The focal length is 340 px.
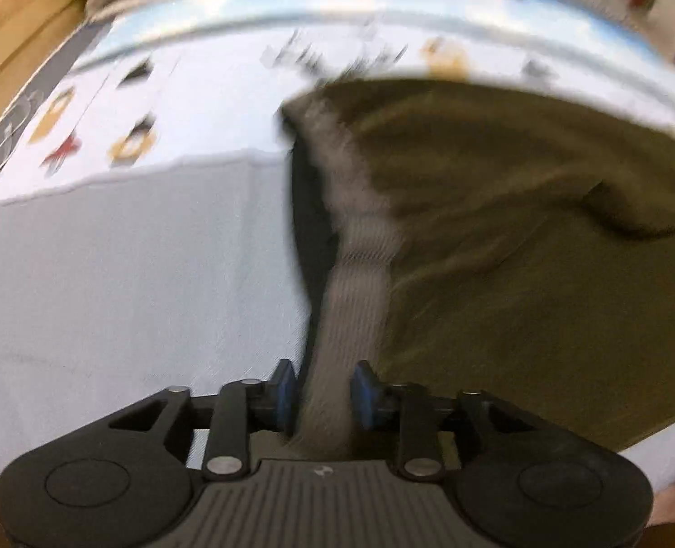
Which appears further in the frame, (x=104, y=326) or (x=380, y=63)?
(x=380, y=63)

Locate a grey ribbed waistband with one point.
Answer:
[358, 264]

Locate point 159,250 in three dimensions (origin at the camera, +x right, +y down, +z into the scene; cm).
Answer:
(-15.0, -2.0, 25.4)

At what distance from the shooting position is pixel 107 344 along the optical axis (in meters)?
0.22

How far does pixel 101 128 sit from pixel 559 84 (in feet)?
2.29

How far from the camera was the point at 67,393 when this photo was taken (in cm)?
20.1

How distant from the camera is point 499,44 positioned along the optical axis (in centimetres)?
44.2

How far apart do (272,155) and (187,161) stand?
0.09 m

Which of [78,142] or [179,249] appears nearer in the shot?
[179,249]

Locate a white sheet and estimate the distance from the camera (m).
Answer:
(131, 278), 0.244 m

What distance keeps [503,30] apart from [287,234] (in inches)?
24.17

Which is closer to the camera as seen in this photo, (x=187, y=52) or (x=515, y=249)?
(x=515, y=249)

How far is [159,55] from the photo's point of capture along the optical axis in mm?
414

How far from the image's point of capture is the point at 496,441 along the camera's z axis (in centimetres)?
6.3

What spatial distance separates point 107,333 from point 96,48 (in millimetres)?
677

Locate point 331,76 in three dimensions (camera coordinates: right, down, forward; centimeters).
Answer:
(-0.6, -24.5, 36.2)

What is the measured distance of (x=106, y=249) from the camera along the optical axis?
25.6 centimetres

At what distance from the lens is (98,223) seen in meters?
0.27

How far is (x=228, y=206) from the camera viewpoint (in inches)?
10.73
